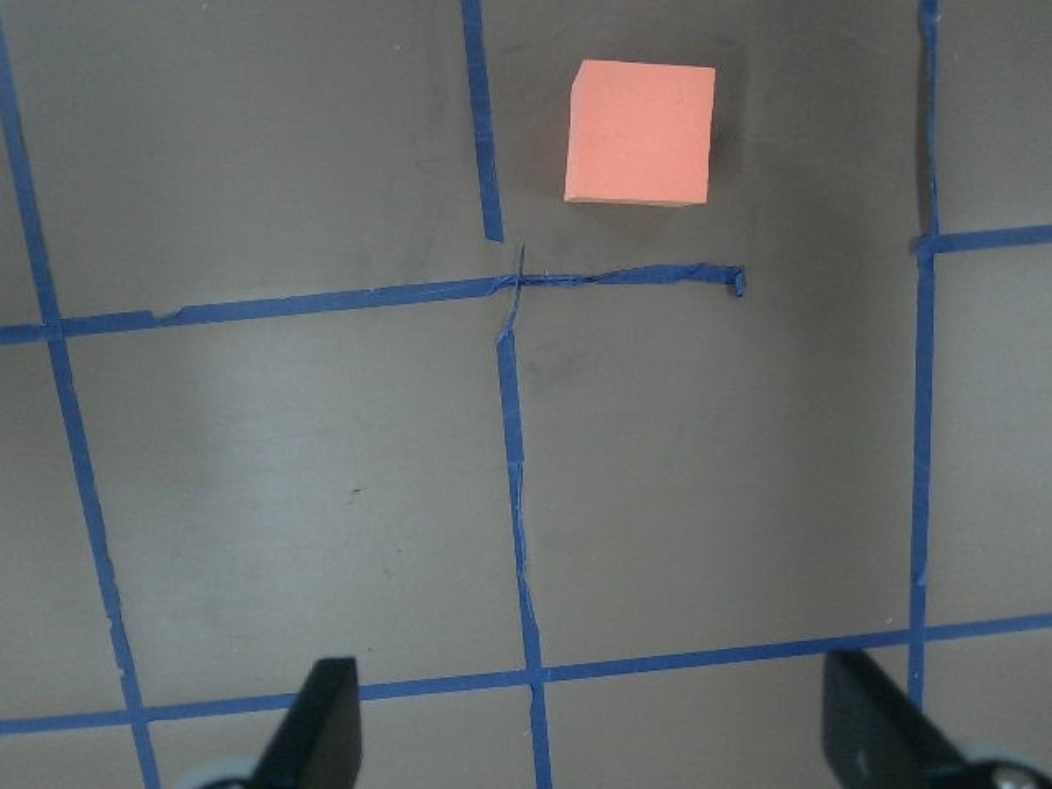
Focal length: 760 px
Query: Checking: how far is the orange block seen at column 641, row 115 from my camera right now? (in centimeters) Number only.
Result: 34.3
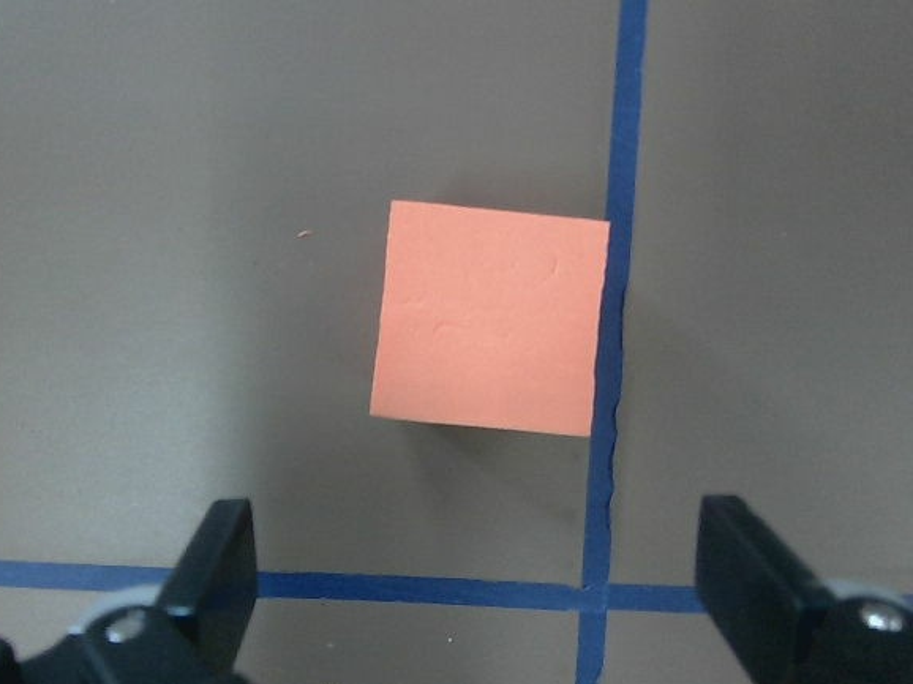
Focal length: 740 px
Query: Checking: how far is the orange block seen at column 490, row 316 from my camera right now? (in centimeters) Number only.
Result: 20.3
